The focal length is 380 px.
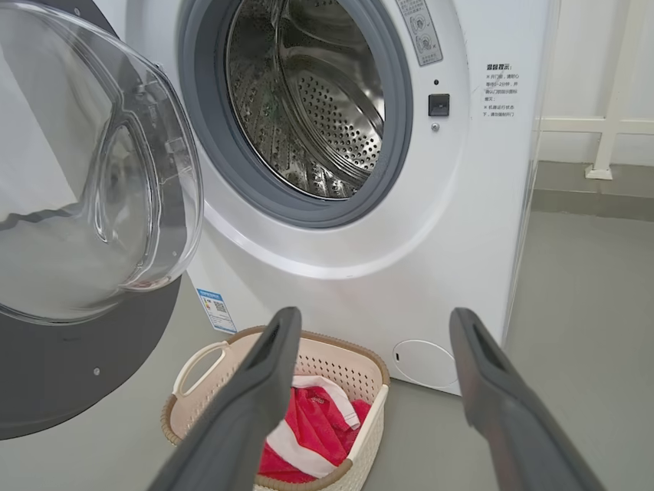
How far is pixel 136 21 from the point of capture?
1.791 feet

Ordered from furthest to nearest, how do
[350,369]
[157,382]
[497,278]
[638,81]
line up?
[638,81], [157,382], [350,369], [497,278]

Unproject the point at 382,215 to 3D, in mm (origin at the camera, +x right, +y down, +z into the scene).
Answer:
(74, -41, 514)

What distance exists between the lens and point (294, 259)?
2.087 feet

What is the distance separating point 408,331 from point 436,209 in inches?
8.24

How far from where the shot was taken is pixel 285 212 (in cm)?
60.3

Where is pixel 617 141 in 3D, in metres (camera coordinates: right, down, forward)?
(0.896, -0.326, 1.112)

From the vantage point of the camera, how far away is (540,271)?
88.3 centimetres

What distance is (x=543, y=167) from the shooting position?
1203 millimetres

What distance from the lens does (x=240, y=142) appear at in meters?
0.646

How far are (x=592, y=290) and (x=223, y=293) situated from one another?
2.644 ft

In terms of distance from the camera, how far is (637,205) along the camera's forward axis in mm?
992

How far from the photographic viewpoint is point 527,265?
0.900 meters

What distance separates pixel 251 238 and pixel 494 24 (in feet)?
1.512

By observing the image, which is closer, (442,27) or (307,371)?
(442,27)

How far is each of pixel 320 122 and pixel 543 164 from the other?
0.806 metres

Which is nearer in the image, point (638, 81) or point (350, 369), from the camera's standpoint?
point (350, 369)

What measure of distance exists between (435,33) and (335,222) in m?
0.268

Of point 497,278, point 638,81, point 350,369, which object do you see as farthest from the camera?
point 638,81

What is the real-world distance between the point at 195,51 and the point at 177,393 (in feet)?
1.542

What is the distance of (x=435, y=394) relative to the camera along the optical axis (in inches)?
24.62

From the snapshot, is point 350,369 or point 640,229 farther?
point 640,229

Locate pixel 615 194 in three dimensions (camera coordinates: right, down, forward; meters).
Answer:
(0.822, -0.150, 1.017)
